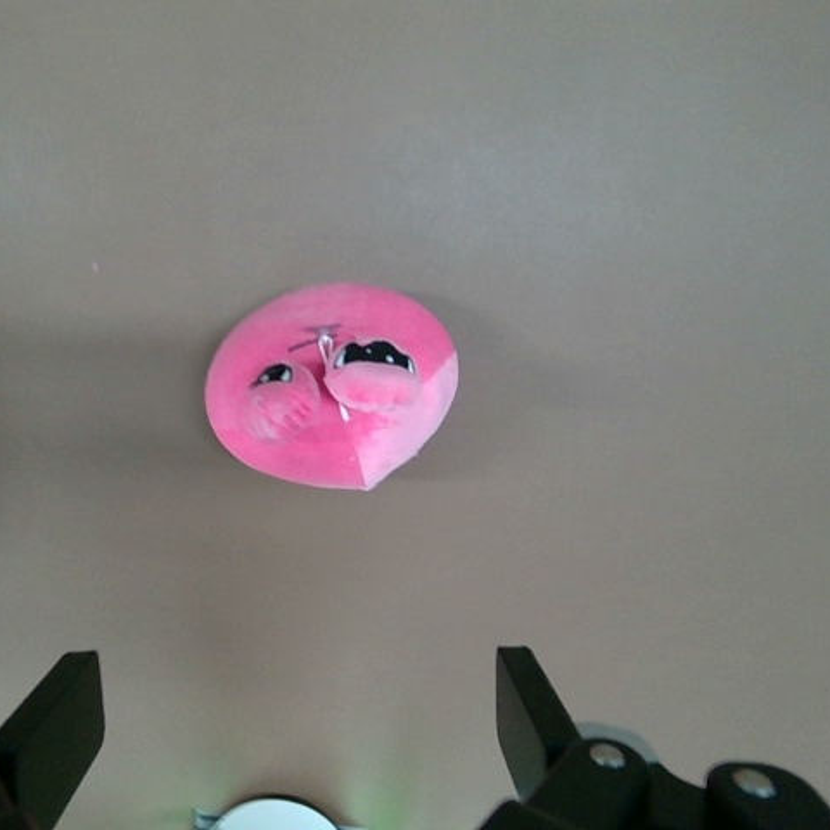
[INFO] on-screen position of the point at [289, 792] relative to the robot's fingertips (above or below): Below
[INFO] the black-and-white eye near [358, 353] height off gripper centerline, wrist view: Up 0.070 m
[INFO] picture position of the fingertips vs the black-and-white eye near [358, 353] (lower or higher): Lower
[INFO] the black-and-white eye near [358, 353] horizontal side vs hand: Right
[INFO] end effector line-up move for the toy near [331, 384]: Right 0.005 m, up 0.052 m
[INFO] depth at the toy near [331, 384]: 0.397 m
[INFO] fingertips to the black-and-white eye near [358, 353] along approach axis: 0.252 m
